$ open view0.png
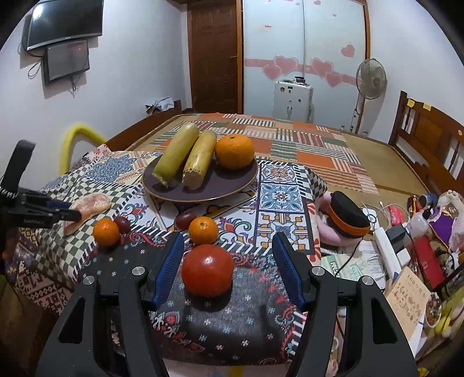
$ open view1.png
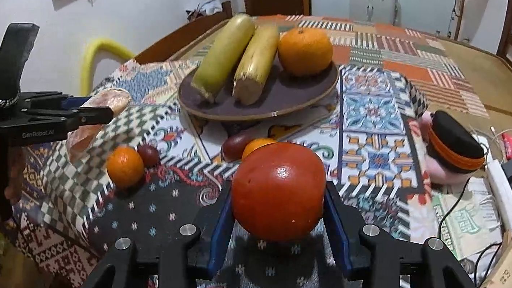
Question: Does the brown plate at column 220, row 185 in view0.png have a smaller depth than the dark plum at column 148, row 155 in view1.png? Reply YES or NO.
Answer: NO

